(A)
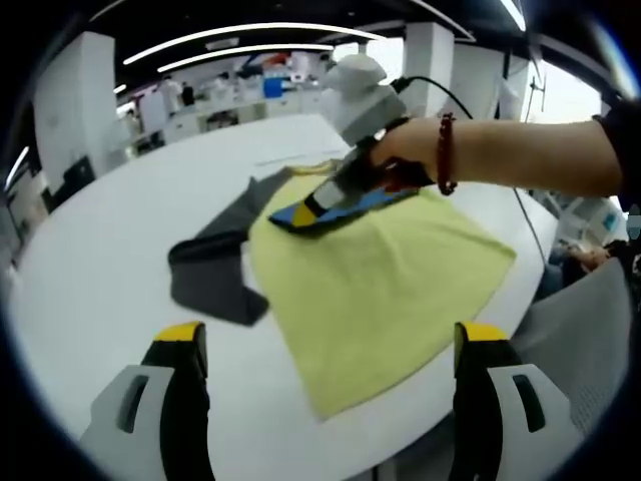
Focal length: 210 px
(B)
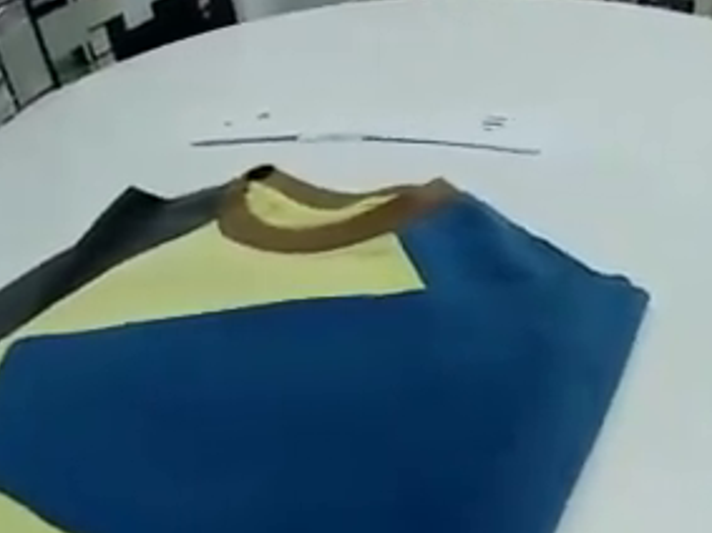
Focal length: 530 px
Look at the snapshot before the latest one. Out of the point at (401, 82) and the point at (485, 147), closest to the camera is the point at (485, 147).
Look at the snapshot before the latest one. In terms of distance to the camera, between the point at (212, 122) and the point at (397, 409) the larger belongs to the point at (212, 122).
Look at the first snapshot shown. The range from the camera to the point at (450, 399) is 13.0 cm.
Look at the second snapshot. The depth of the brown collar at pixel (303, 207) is 28.3 cm.
